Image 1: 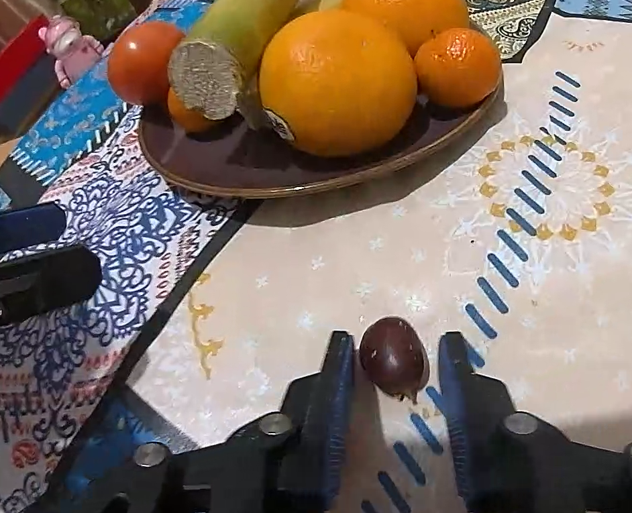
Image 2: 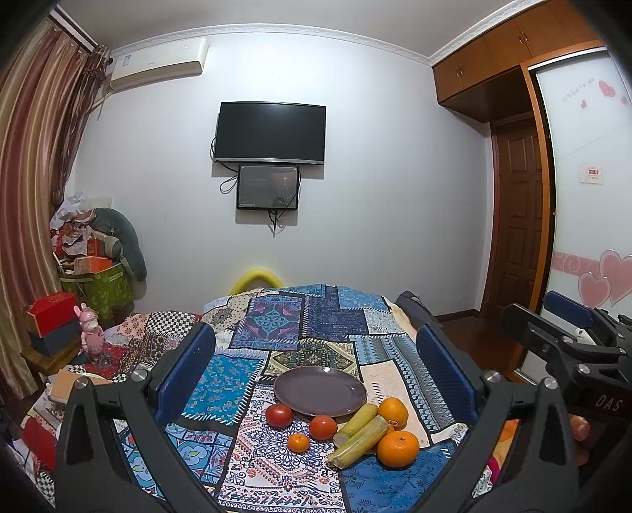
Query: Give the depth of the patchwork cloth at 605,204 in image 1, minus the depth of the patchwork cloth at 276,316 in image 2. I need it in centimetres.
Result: -65.2
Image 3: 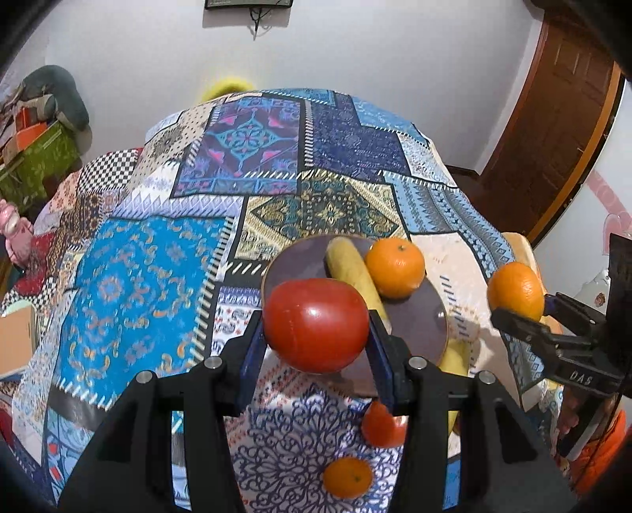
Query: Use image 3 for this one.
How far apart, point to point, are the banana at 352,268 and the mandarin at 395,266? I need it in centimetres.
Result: 4.4
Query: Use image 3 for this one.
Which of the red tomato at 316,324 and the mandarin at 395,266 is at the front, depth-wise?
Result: red tomato
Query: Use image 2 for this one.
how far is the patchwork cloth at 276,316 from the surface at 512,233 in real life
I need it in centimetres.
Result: 213.6
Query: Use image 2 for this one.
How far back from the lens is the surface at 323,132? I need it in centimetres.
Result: 148.9
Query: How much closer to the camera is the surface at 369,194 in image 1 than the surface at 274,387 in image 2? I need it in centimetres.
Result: 27.6
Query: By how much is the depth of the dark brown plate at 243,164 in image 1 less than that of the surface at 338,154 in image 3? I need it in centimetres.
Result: 22.4
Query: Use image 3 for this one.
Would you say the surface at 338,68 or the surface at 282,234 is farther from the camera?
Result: surface at 338,68
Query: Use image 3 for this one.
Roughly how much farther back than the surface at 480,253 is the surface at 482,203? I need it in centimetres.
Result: 141.6
